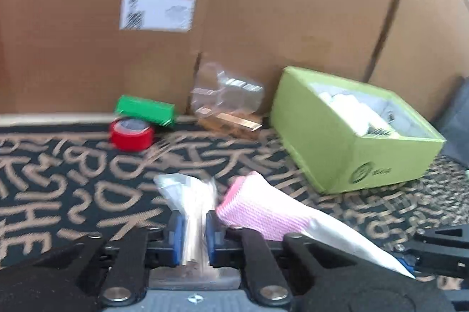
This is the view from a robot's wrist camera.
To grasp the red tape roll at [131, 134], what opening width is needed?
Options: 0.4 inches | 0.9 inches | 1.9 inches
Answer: 1.9 inches
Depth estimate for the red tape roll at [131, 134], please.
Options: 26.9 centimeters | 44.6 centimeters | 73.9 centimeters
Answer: 26.9 centimeters
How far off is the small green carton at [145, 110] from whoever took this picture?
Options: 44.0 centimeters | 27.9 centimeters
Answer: 27.9 centimeters
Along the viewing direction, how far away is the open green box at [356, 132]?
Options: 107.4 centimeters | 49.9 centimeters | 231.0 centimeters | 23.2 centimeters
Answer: 23.2 centimeters
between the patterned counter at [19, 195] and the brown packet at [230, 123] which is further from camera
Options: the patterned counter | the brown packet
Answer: the brown packet
